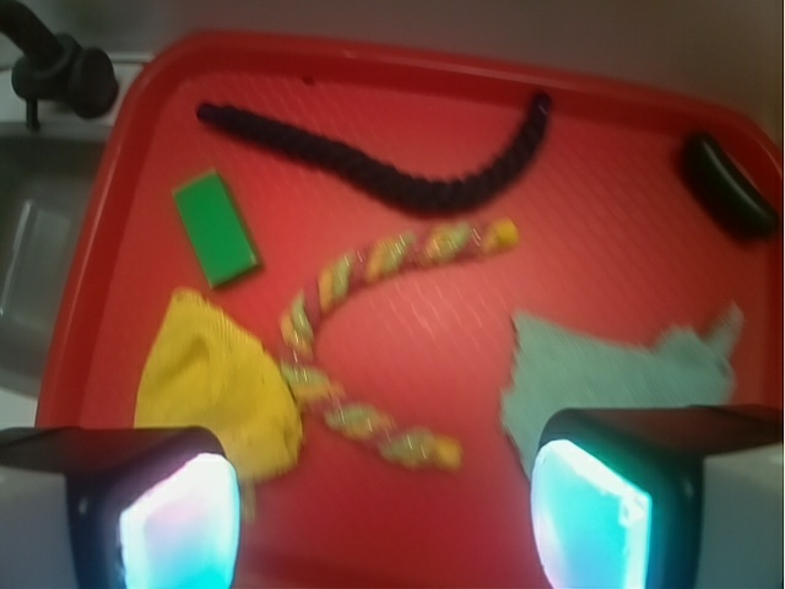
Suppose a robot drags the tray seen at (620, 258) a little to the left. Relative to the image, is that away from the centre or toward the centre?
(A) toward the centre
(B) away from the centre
(A)
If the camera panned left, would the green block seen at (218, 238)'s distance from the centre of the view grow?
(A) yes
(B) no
(B)
